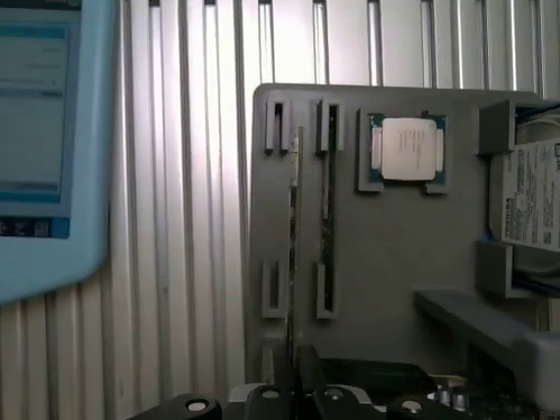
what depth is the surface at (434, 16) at 32.5 cm
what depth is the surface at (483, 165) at 32.1 cm
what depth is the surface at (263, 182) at 31.2 cm
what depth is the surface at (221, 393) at 32.1 cm
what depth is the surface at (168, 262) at 31.5 cm
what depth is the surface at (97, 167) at 27.6 cm
